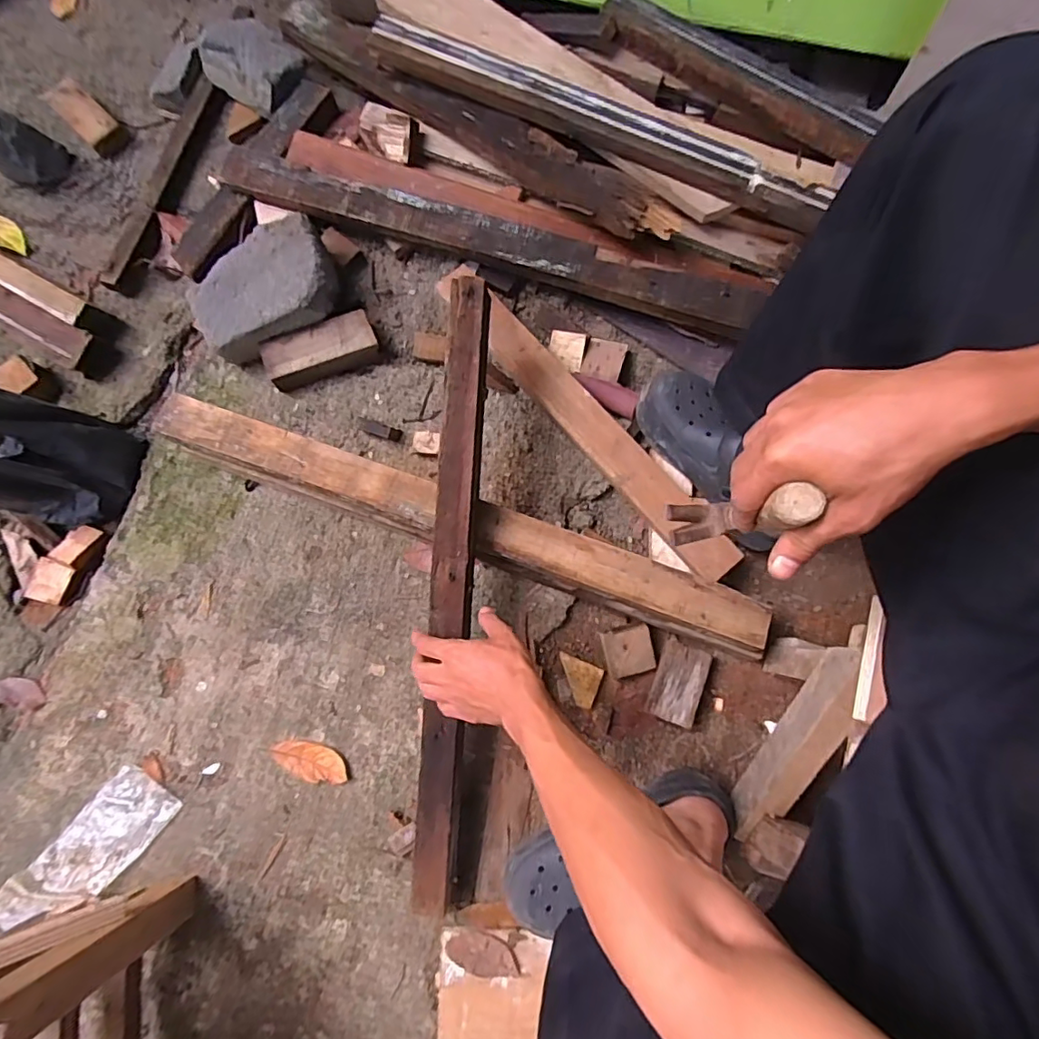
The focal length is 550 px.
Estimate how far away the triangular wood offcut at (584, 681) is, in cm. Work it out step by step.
Edges: (558, 656), (604, 675)
Real span ≈ 6.5 cm
Apparent span = √((604 − 558)² + (675 − 656)²) = 50 px
Depth = focal length × real span ÷ apparent span = 550 × 6.5 ÷ 50 = 71.5 cm
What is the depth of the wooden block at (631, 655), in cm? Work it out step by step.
Edges: (623, 627), (634, 676)
Real span ≈ 6.6 cm
Apparent span = √((634 − 623)² + (676 − 627)²) = 50 px
Depth = focal length × real span ÷ apparent span = 550 × 6.6 ÷ 50 = 72.6 cm
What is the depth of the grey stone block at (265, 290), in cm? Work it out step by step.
Edges: (198, 331), (329, 254)
Real span ≈ 21.2 cm
Apparent span = √((329 − 198)² + (331 − 254)²) = 152 px
Depth = focal length × real span ÷ apparent span = 550 × 21.2 ÷ 152 = 76.7 cm
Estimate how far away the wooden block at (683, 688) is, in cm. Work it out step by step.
Edges: (691, 645), (668, 723)
Real span ≈ 10.5 cm
Apparent span = √((691 − 668)² + (723 − 645)²) = 81 px
Depth = focal length × real span ÷ apparent span = 550 × 10.5 ÷ 81 = 71.3 cm
